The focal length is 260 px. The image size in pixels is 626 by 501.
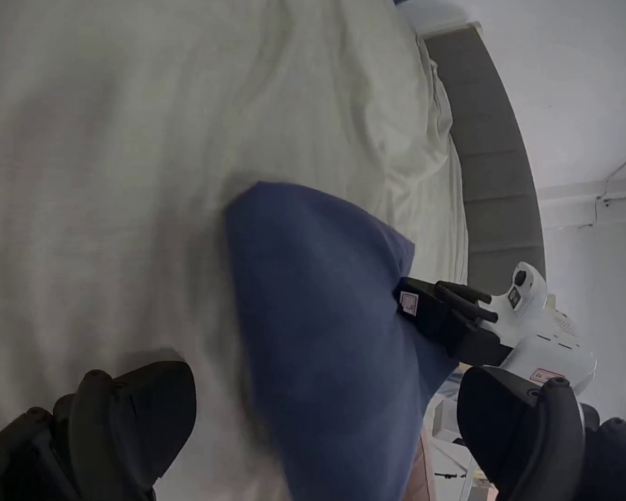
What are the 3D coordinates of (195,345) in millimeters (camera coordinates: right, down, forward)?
(-45, 36, 89)

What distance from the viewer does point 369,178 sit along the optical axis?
0.742 feet

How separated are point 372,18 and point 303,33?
0.961ft

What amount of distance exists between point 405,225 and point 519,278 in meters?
0.164

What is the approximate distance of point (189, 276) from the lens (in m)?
0.089

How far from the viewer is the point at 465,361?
17.9 centimetres

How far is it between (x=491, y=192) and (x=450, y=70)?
1.715 ft

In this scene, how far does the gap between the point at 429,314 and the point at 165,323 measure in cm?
20.0

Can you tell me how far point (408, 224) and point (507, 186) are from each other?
24.08 inches

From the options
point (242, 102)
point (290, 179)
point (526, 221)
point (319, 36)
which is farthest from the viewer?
point (526, 221)

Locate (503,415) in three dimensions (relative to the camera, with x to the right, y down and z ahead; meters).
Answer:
(0.056, 0.050, 0.054)

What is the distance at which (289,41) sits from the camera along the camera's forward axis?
0.141 metres

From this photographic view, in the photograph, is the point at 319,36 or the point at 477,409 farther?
the point at 319,36

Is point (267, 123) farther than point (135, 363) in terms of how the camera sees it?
Yes

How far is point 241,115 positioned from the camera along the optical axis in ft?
0.367

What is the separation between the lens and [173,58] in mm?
79

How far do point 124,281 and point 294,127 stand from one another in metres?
0.121

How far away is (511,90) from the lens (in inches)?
46.54

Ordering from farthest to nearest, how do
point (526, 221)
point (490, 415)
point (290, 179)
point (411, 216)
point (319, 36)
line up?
point (526, 221)
point (411, 216)
point (319, 36)
point (290, 179)
point (490, 415)

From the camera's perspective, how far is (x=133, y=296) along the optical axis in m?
0.071

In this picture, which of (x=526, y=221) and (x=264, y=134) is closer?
(x=264, y=134)

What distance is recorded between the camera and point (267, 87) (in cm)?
12.6

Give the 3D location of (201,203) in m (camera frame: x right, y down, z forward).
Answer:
(-0.043, -0.018, 0.095)
